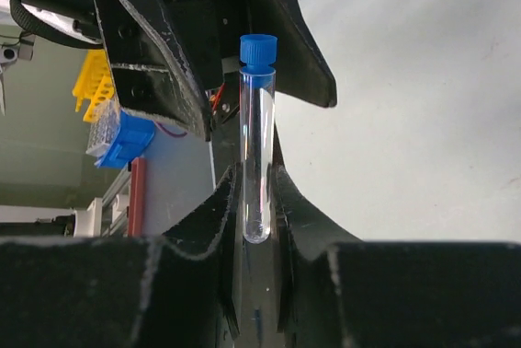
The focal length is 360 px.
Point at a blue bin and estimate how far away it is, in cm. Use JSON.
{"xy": [135, 132], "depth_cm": 85.2}
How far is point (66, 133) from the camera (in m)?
1.90
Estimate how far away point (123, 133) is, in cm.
84.5
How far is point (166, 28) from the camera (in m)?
0.15
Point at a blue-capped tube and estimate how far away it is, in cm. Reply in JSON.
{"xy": [258, 48], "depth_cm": 12.2}
